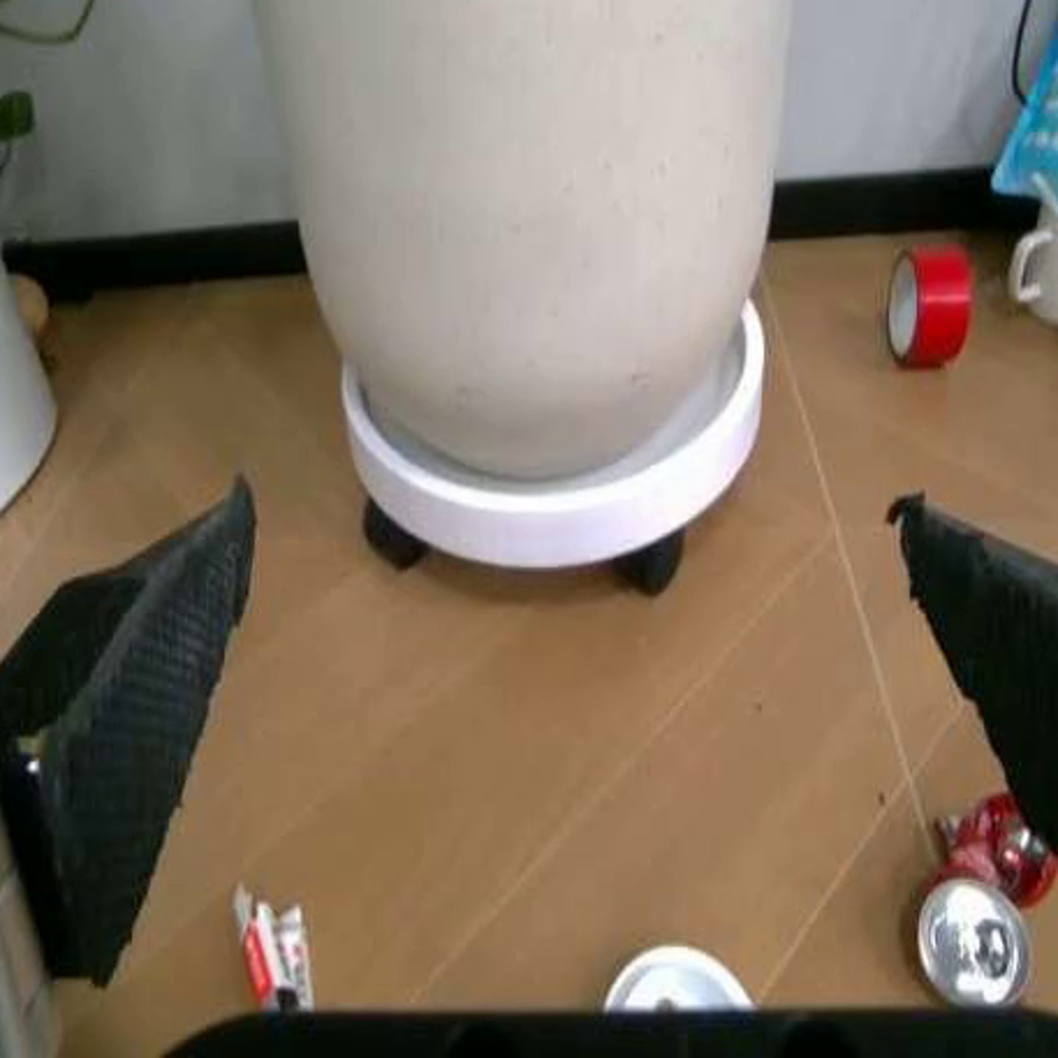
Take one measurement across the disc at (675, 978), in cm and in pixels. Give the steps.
Actual size ~ 7.2 cm
Edges: (616, 978), (737, 978)
Apparent size = 737 - 616 = 121 px
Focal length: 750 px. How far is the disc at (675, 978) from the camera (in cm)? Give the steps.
Depth = focal length * actual size / apparent size = 750 * 7.2 / 121 = 44.6 cm
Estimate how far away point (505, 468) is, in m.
0.578
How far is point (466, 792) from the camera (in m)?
0.553
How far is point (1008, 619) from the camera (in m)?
0.097
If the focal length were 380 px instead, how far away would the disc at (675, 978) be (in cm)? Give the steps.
Depth = focal length * actual size / apparent size = 380 * 7.2 / 121 = 22.6 cm
